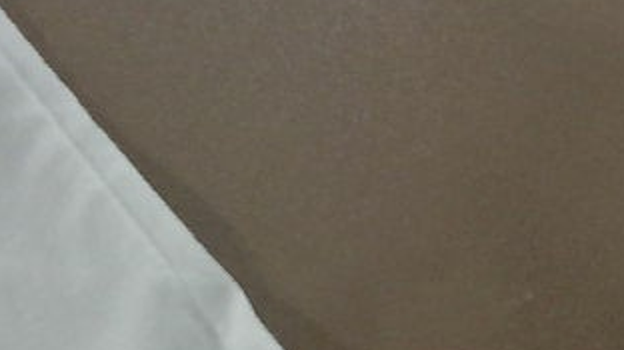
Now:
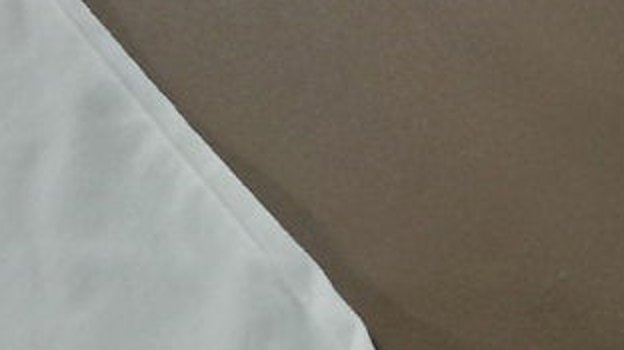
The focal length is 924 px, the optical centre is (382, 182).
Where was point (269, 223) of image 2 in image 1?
[181, 234]
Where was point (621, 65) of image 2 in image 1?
[597, 45]
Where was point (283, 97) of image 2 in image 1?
[201, 85]
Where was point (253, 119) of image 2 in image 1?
[166, 111]
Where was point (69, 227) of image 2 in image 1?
out of view
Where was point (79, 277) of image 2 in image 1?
out of view
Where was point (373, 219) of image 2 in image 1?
[303, 229]
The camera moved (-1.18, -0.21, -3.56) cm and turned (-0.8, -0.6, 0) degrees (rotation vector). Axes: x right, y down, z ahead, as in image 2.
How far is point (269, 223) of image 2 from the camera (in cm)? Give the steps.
Match in image 1: (181, 234)
Lens distortion: small
Without the rotation = (181, 234) rotated by (0.8, 0.6, 0) degrees = (191, 221)
Shift in x = 191 - 269 = -78 px
Pixels from centre = 191 - 382 = -191 px
Depth = (focal length * move right - pixels from centre * move ahead) / shift = (924 * (-1.18) - (-191) * (-3.56)) / (-78) = (-1090.32 - 679.96) / (-78) = -1770.28 / (-78) = 22.7 cm
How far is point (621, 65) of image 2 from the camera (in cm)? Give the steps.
Match in image 1: (597, 45)
Lens distortion: small
Without the rotation = (597, 45) rotated by (0.8, 0.6, 0) degrees = (608, 31)
Shift in y = 31 - 65 = -34 px
Pixels from centre = 31 - 182 = -151 px
Depth = (focal length * move down - pixels from centre * move ahead) / shift = (924 * (-0.21) - (-151) * (-3.56)) / (-34) = (-194.04 - 537.56) / (-34) = -731.6 / (-34) = 21.5 cm
